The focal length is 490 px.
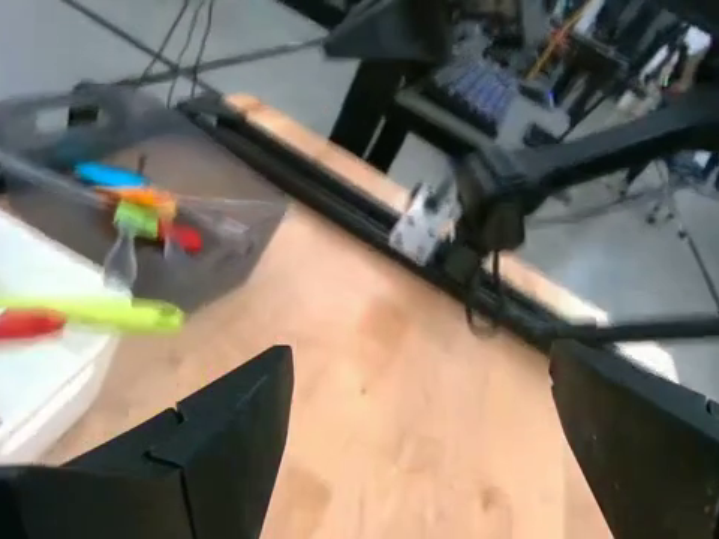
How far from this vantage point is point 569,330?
21.13 inches

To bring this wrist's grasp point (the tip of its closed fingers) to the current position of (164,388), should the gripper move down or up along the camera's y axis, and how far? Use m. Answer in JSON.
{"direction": "down", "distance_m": 0.062}

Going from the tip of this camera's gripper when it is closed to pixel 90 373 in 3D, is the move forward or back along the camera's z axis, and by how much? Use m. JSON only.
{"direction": "forward", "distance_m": 0.157}

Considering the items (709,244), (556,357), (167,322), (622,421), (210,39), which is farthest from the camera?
(709,244)

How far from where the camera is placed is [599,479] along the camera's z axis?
8.6cm

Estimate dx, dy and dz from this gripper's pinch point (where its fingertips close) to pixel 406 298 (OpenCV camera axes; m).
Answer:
(0.038, 0.011, 0.416)

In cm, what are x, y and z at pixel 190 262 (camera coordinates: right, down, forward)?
(-11.7, -0.5, 33.9)

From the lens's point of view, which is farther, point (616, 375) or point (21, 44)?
point (21, 44)

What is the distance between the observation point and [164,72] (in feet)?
8.374

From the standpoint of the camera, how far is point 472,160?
537mm

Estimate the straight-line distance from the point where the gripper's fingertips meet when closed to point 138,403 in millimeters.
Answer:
273

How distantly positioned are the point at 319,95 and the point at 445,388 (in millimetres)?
2849

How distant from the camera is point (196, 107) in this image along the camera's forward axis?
59.9 cm

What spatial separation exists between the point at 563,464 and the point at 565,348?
1.327 ft

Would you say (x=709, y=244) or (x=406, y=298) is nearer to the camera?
(x=406, y=298)

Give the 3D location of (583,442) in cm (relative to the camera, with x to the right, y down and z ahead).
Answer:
(4.3, 3.3, 9.1)

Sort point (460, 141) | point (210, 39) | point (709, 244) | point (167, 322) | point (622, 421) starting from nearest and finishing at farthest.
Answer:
point (622, 421)
point (167, 322)
point (460, 141)
point (210, 39)
point (709, 244)

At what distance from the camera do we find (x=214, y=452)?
6.8 centimetres

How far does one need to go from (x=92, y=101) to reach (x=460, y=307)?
1.372 ft

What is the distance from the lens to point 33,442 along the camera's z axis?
24.8 centimetres

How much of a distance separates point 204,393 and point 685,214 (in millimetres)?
5154

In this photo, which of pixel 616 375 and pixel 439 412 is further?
pixel 439 412

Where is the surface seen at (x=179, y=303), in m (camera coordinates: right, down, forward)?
(-0.134, 0.025, 0.363)

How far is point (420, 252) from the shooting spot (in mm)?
565

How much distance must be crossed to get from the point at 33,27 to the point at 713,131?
9.586 feet

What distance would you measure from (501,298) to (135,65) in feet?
8.561

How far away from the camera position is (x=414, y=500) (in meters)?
0.350
